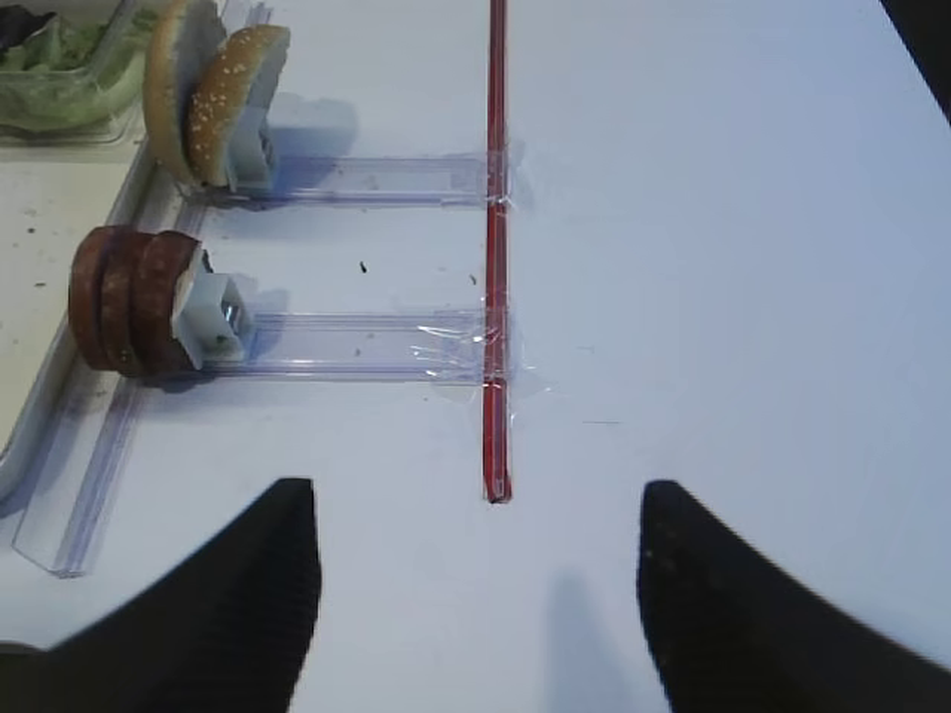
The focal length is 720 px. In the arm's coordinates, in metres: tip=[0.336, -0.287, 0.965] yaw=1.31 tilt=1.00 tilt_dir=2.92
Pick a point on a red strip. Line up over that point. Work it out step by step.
Red strip: at (497, 479)
Going straight down, the gripper lands at: (501, 707)
Gap right in the picture: about 0.000 m
Gap up in the picture: about 0.086 m
Picture right, in the arm's axes = (cos(yaw), sin(yaw)) = (cos(1.31), sin(1.31)) = (0.258, 0.966)
Picture up, in the arm's axes = (-sin(yaw), cos(yaw)) = (-0.966, 0.258)
Move = gap right * picture right + gap up * picture up = 0.000 * (0.258, 0.966) + 0.086 * (-0.966, 0.258) = (-0.083, 0.022) m
Goal = tip + move = (0.336, -0.287) + (-0.083, 0.022) = (0.253, -0.265) m
Length of the move = sqrt((-0.083)^2 + 0.022^2) = 0.086 m
Already lined up (within 0.02 m)? 0.086 >= 0.02, so no
